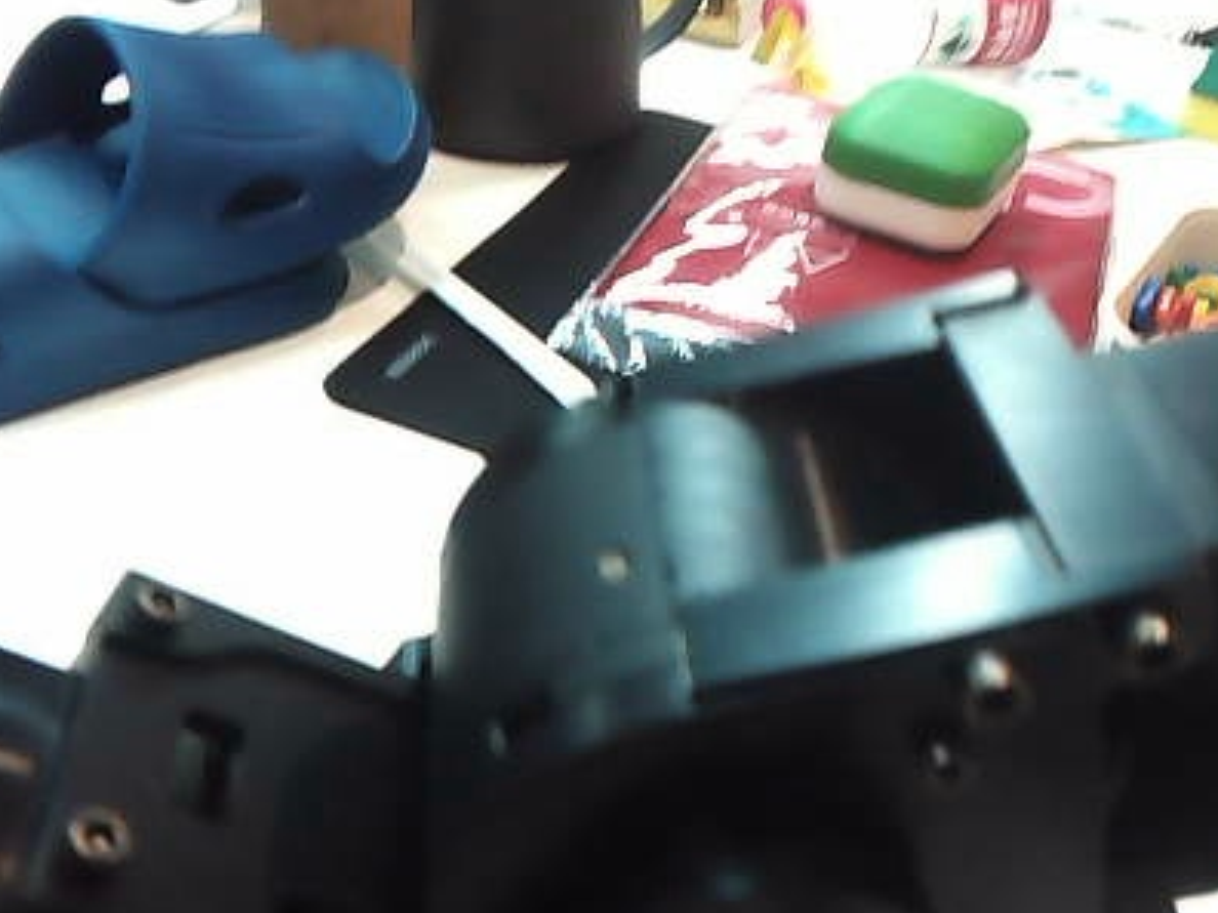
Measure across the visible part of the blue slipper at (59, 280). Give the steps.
True size ~ 12.5 cm
Edges: (2, 95), (93, 389)
Size in pixels = sqrt((93 - 2)**2 + (389 - 95)**2) = 308 px
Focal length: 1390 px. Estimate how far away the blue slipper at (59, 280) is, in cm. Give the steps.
Depth = focal length * true size / size in pixels = 1390 * 12.5 / 308 = 56.4 cm
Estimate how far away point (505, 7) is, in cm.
70.9
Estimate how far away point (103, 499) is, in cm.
49.6
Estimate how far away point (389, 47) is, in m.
0.66
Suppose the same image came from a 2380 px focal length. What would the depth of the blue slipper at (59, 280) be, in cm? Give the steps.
Depth = focal length * true size / size in pixels = 2380 * 12.5 / 308 = 96.6 cm
